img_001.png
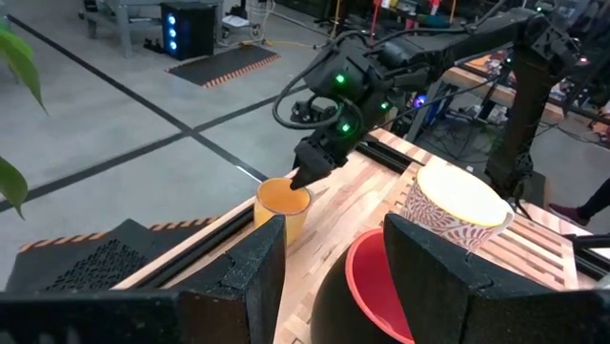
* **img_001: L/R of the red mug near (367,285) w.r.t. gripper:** Right.
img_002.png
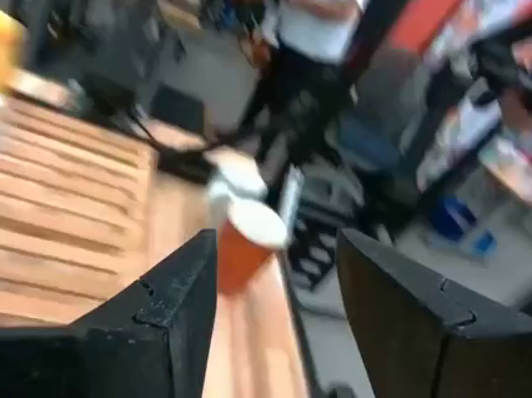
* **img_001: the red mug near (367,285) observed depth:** 244 mm.
